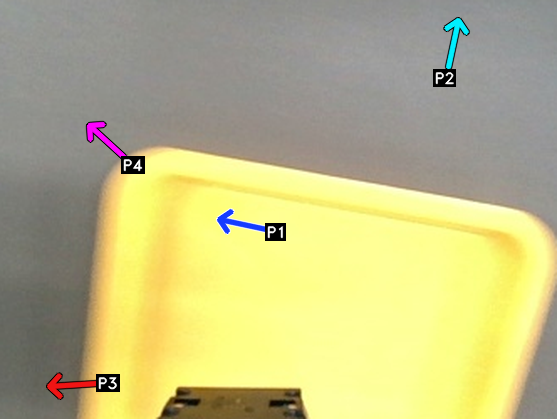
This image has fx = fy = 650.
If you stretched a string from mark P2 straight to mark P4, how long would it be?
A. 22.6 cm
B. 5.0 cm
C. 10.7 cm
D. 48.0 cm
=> A
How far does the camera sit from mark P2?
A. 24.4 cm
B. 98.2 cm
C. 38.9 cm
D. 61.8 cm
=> C
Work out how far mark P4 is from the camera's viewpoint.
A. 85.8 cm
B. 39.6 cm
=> B
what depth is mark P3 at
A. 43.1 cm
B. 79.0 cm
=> A
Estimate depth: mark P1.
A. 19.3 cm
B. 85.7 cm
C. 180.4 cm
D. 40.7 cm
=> D
